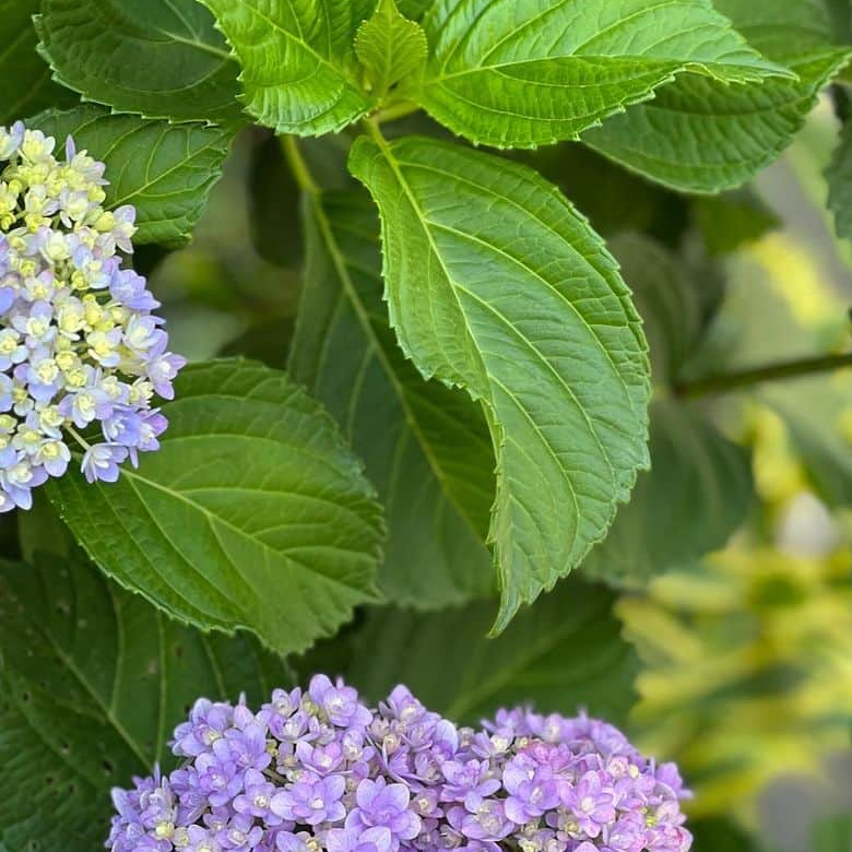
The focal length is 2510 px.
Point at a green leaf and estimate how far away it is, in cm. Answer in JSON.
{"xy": [518, 343], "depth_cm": 56.6}
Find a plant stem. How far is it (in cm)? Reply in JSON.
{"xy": [766, 374], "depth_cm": 81.9}
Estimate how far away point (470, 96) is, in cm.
58.7
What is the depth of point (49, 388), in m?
0.534
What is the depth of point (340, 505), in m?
0.604
